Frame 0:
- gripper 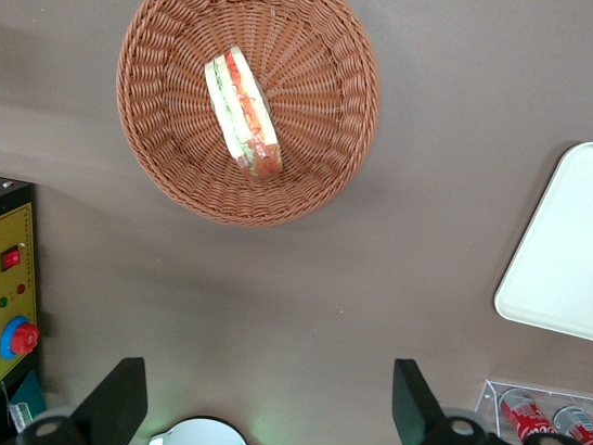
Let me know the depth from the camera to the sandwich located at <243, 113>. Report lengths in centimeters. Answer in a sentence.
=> I'd estimate 43.4 cm.
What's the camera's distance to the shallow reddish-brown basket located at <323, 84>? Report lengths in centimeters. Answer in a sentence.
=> The camera is 50.2 cm from the shallow reddish-brown basket located at <323, 84>.
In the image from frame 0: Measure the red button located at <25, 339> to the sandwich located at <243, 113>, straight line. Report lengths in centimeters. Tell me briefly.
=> 43.7 cm
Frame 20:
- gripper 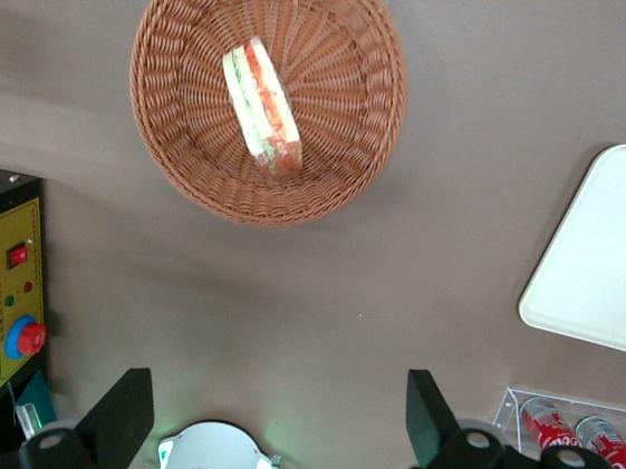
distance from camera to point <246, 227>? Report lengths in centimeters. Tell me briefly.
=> Maybe 57.4 cm.
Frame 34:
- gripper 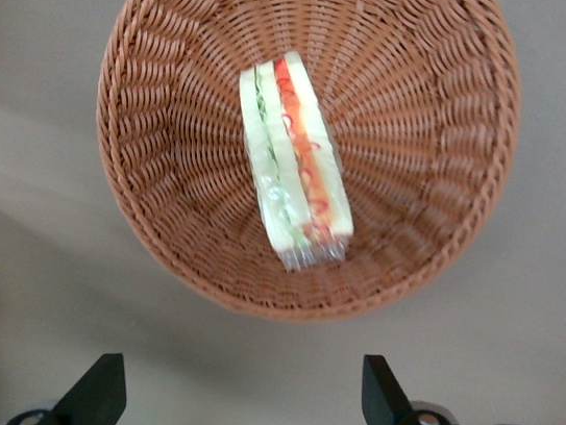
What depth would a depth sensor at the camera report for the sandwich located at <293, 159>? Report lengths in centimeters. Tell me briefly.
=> Approximately 24.8 cm.
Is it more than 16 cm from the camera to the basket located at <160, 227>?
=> yep
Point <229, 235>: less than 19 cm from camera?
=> nope
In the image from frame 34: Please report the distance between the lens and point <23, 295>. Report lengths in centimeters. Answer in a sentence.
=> It's 41.3 cm away.
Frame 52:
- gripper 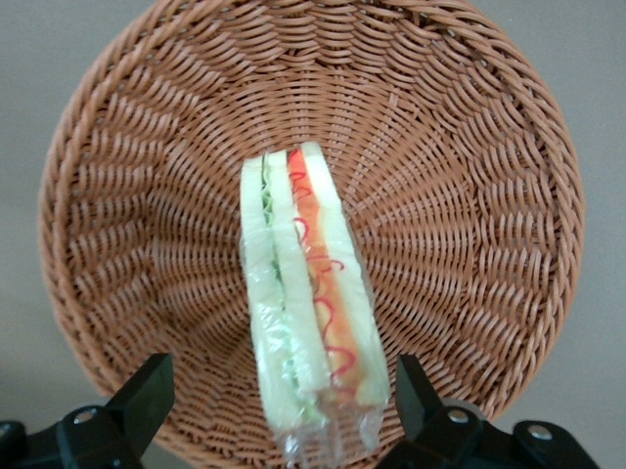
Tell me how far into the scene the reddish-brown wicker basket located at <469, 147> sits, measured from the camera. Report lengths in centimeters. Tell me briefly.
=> 22.9 cm, roughly.
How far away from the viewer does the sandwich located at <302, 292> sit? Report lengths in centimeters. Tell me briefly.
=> Roughly 16.0 cm from the viewpoint.
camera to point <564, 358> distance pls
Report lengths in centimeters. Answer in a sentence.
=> Its depth is about 27.3 cm.
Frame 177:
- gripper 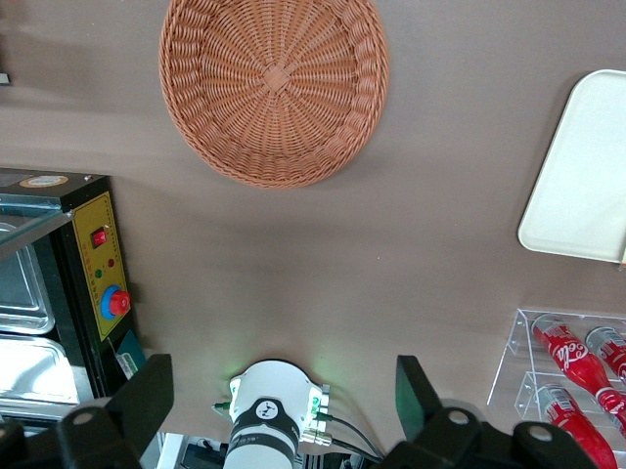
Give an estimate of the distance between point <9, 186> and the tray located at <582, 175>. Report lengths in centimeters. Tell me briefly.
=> Around 82.4 cm.
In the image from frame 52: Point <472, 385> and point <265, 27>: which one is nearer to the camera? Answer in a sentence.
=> That's point <265, 27>.
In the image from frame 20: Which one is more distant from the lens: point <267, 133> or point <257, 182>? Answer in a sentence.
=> That's point <257, 182>.
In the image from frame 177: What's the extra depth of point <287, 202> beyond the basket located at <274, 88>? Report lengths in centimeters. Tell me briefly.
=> About 8.5 cm further away.
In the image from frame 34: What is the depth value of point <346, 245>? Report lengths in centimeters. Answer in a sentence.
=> Point <346, 245> sits about 23.5 cm away.
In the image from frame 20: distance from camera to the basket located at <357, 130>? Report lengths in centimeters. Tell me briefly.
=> Estimated at 50.9 cm.
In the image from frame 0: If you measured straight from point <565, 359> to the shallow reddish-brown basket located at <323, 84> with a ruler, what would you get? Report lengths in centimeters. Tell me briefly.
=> Looks like 55.2 cm.
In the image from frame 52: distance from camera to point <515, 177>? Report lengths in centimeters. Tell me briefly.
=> Around 21.7 cm.
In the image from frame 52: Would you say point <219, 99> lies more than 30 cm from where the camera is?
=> nope
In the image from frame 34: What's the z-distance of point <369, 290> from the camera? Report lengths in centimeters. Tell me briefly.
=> Approximately 32.7 cm.
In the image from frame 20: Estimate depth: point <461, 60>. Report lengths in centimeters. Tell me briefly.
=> About 49.1 cm from the camera.
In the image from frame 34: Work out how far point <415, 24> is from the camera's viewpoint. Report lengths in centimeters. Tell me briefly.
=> Around 29.3 cm.
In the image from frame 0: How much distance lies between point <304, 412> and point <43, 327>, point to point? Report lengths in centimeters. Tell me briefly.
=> 43.2 cm
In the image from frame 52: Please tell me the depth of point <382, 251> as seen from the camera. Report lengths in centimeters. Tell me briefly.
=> Looks like 24.6 cm.
